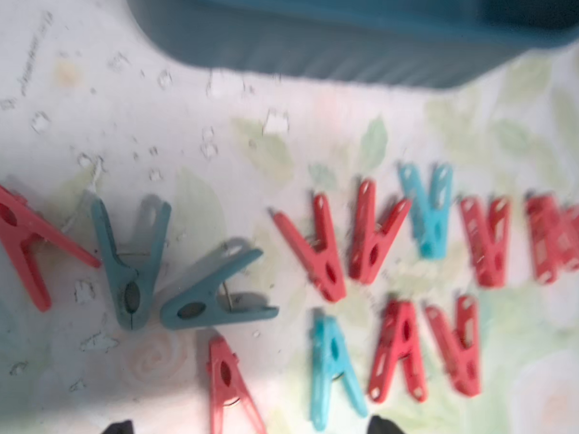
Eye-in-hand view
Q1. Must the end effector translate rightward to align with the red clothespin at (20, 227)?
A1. No

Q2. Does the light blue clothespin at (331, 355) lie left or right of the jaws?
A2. Right

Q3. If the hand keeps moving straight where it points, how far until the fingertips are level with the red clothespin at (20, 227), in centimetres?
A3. 6.5 centimetres

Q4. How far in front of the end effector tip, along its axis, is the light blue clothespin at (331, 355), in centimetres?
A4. 6.6 centimetres

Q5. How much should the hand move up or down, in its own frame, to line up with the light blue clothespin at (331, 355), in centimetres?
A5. 4.1 centimetres down

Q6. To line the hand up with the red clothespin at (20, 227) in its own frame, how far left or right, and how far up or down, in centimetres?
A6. 9.9 centimetres left / 3.0 centimetres up

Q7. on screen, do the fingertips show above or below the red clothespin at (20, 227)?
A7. Below

